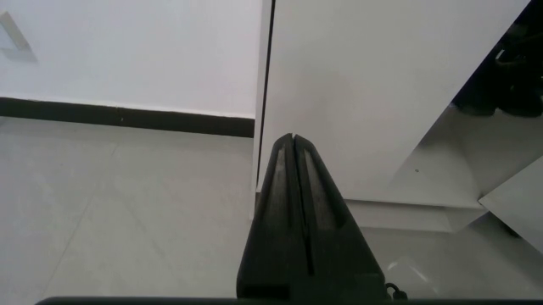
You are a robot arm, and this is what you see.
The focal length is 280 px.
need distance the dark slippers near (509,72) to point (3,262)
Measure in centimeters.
68.6 cm.
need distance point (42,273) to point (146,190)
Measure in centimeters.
18.0 cm.
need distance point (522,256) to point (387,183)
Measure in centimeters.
34.3 cm.
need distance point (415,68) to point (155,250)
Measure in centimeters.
42.4 cm.
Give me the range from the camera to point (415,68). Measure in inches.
9.2 in.
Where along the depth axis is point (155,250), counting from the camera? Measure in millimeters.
429 mm.
